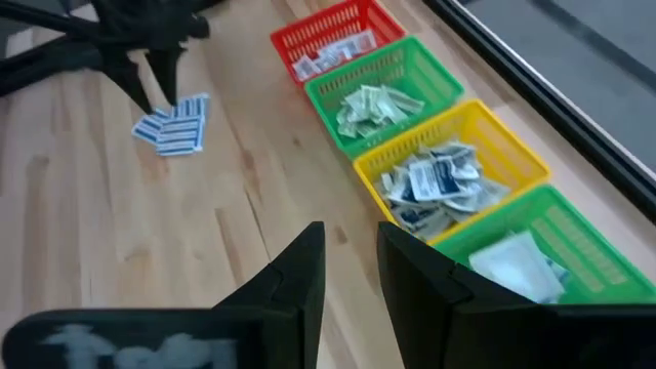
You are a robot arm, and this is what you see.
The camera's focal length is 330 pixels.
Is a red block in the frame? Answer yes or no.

No.

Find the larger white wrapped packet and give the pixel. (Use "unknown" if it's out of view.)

513,260

